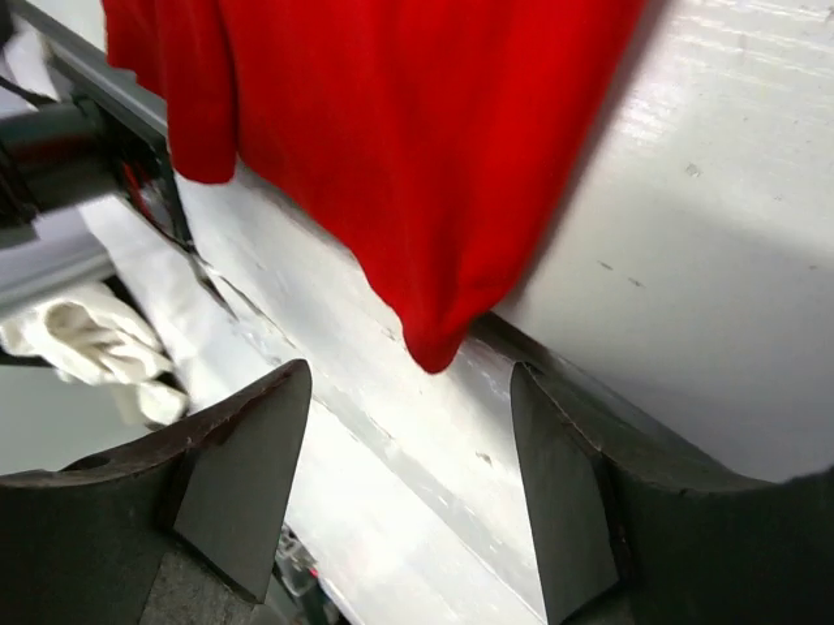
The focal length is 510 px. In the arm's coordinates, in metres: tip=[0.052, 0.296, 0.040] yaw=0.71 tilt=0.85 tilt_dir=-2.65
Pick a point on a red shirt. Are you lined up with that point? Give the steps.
Red shirt: at (430, 156)
Where the gripper would land if lowered straight down: (427, 362)
Gap right in the picture ~ -0.012 m
Gap up in the picture ~ 0.057 m
Picture right, in the arm's axes = (cos(yaw), sin(yaw)) = (cos(0.71), sin(0.71)) = (0.758, 0.652)
Picture up, in the arm's axes = (-sin(yaw), cos(yaw)) = (-0.652, 0.758)
Move = gap right * picture right + gap up * picture up = -0.012 * (0.758, 0.652) + 0.057 * (-0.652, 0.758) = (-0.046, 0.035) m
Goal = tip + move = (0.052, 0.296) + (-0.046, 0.035) = (0.006, 0.331) m
Distance to move = sqrt((-0.046)**2 + 0.035**2) = 0.058 m
Lined up (within 0.02 m)? 0.058 >= 0.02, so no
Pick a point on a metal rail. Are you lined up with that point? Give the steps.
Metal rail: at (391, 430)
Where the gripper would land if lowered straight down: (427, 362)
Gap right in the picture ~ -0.039 m
Gap up in the picture ~ -0.084 m
Picture right, in the arm's axes = (cos(yaw), sin(yaw)) = (cos(0.71), sin(0.71)) = (0.758, 0.652)
Picture up, in the arm's axes = (-sin(yaw), cos(yaw)) = (-0.652, 0.758)
Move = gap right * picture right + gap up * picture up = -0.039 * (0.758, 0.652) + (-0.084) * (-0.652, 0.758) = (0.025, -0.089) m
Goal = tip + move = (0.052, 0.296) + (0.025, -0.089) = (0.077, 0.207) m
Distance to move = sqrt(0.025**2 + (-0.089)**2) = 0.092 m
Lined up (within 0.02 m)? 0.092 >= 0.02, so no
